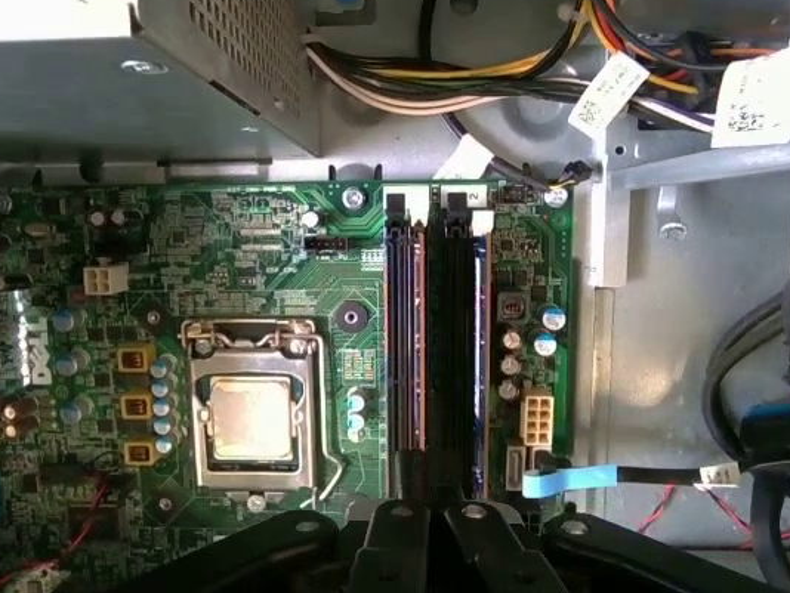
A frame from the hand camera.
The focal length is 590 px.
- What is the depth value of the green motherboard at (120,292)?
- It's about 22.0 cm away.
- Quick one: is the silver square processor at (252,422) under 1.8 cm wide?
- no
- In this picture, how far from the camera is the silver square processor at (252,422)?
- I'd say 21.9 cm.
